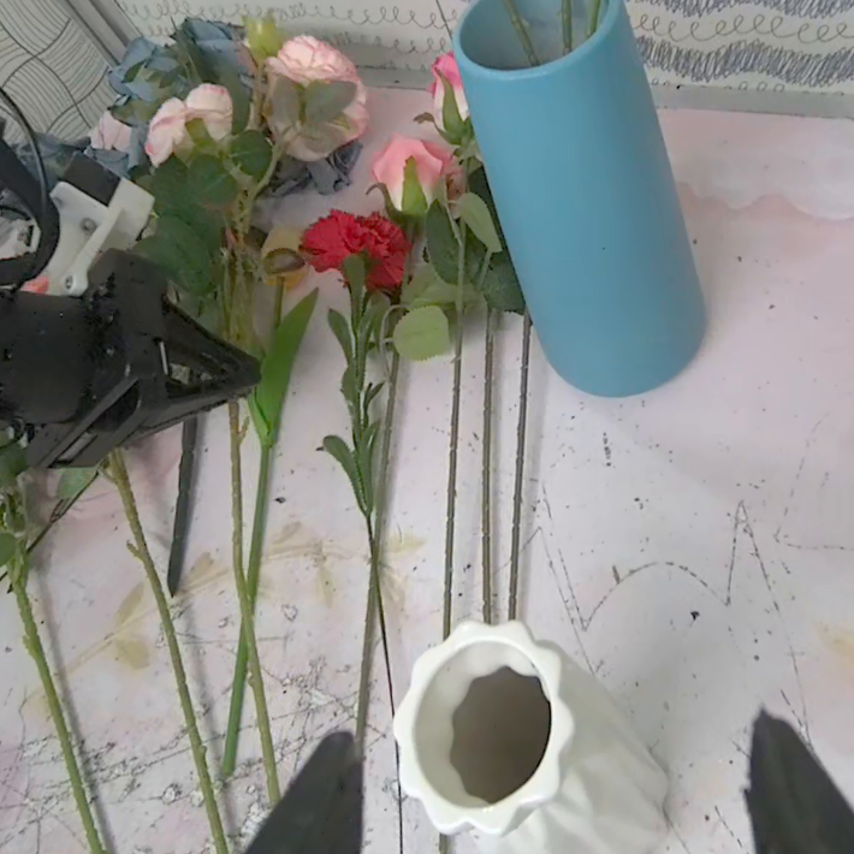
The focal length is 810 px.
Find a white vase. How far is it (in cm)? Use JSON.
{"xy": [479, 767], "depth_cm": 24.1}
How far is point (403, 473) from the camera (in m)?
0.480
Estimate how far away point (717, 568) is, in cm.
40.4
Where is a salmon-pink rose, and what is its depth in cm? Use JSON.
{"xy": [415, 156], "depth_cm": 55.1}
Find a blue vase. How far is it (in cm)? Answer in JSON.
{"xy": [568, 122], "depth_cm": 32.2}
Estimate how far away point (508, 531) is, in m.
0.443
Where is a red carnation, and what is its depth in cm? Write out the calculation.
Pixel: (343, 237)
Edges: (308, 229), (405, 261)
Size in the image = √((405 − 308)² + (261 − 229)²) = 102 px
True size ≈ 6.4 cm
Depth = focal length × true size ÷ size in the image = 810 × 6.4 ÷ 102 = 50.8 cm
